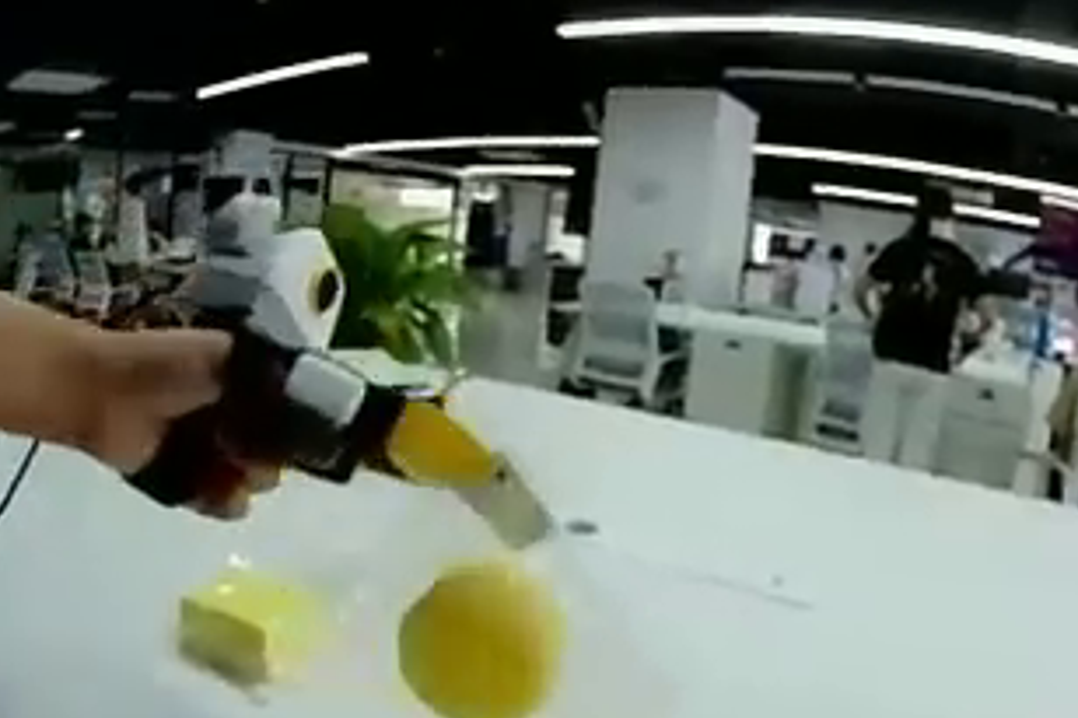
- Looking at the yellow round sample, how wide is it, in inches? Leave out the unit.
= 2.6
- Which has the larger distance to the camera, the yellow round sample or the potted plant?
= potted plant
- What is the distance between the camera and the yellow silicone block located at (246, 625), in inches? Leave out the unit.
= 16.8
